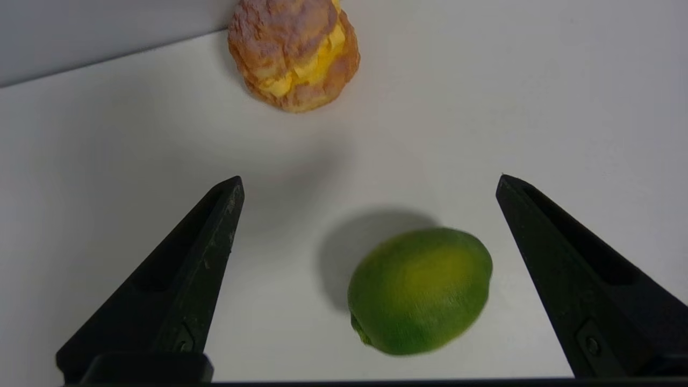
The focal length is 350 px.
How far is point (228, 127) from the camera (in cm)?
24.6
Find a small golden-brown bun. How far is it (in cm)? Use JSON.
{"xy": [282, 30], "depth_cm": 18.8}
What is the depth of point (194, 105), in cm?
24.8
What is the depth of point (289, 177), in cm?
24.4
